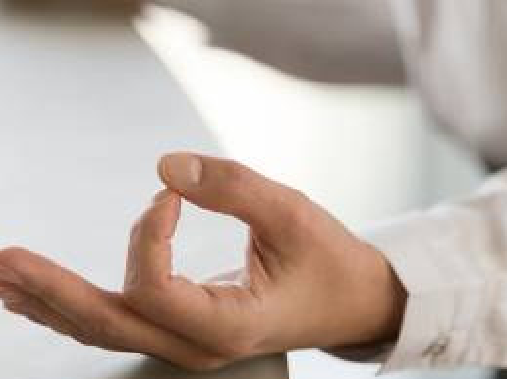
Given pixel (460, 218) and pixel (492, 77), the farther one from the lens is pixel (492, 77).
From the lens, the shirt cuff @ (431, 297) is about 100.8 centimeters away.
Measured from the camera, pixel (142, 79) is 122.0 centimeters away.
The distance from the camera to pixel (146, 323) is 96.0 centimeters.
The direct distance between pixel (492, 77) and the shirt cuff @ (431, 297) works out to 21.4 centimeters.
